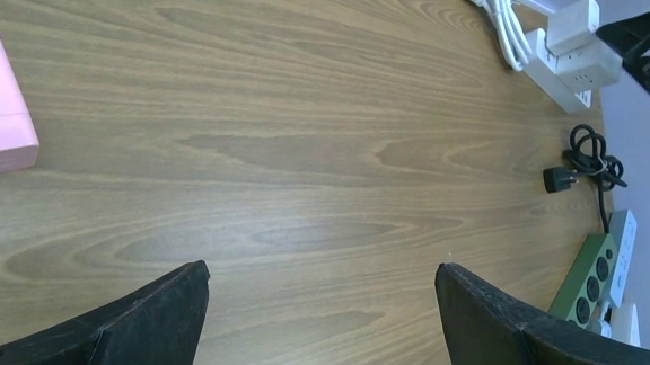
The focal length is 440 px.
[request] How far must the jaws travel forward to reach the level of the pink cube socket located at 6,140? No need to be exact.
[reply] 77 mm.
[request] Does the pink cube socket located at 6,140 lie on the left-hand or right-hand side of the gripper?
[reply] Left.
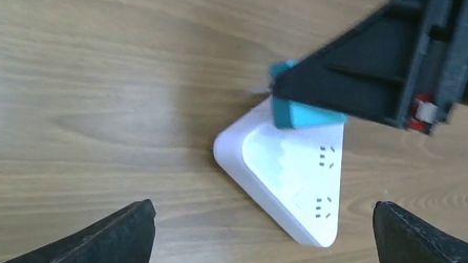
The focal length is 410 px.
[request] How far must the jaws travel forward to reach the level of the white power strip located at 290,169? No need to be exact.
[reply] 105 mm.
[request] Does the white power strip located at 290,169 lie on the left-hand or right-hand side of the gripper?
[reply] Right.
